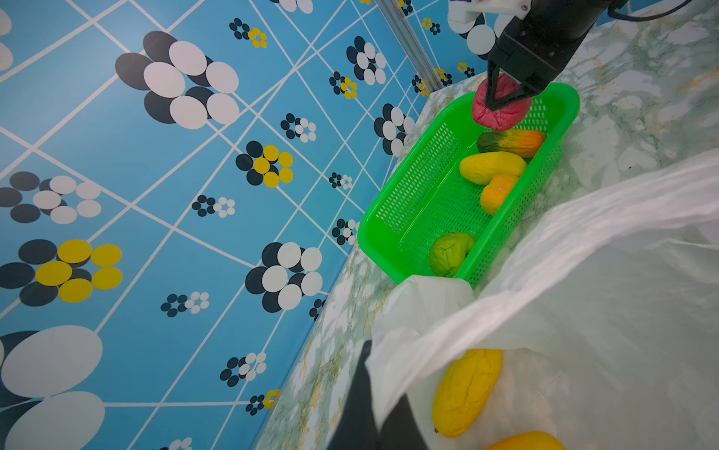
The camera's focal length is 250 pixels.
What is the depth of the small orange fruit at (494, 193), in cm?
38.1
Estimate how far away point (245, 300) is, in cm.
52.6
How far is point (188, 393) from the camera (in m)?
0.466
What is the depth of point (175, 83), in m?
0.446
